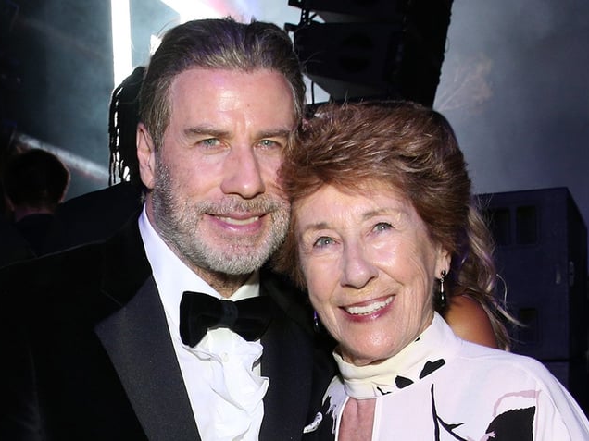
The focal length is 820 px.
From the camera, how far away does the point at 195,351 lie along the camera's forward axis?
72.6 inches

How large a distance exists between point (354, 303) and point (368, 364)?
16cm

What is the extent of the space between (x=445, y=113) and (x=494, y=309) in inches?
249

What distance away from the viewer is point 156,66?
6.52 feet

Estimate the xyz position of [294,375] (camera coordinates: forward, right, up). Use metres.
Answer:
(1.93, 0.00, -0.37)

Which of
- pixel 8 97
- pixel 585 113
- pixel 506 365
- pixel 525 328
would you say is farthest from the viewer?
pixel 585 113

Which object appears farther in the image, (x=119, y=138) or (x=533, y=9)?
(x=533, y=9)

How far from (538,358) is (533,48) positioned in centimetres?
575

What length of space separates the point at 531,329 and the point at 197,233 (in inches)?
68.3

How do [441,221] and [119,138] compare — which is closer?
[441,221]

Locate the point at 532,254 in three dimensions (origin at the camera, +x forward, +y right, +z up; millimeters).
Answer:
(3123, 918, -132)

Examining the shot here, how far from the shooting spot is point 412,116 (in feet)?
6.04

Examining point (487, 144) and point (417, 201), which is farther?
point (487, 144)

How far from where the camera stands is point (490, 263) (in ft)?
7.23

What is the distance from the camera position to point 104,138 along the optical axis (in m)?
5.51

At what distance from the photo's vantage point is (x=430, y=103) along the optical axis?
15.2 ft

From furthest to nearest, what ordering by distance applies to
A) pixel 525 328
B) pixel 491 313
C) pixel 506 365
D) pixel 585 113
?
pixel 585 113 → pixel 525 328 → pixel 491 313 → pixel 506 365

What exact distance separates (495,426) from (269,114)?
0.85 meters

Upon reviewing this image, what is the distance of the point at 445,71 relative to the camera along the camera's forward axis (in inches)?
327

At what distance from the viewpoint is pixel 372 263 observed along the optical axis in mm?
1774

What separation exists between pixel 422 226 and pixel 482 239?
423 millimetres

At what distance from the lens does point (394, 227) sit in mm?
1790

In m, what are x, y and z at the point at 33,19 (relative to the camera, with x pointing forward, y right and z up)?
(4.86, -1.53, 1.18)
